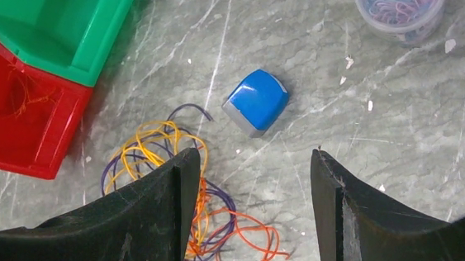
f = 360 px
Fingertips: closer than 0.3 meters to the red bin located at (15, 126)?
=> No
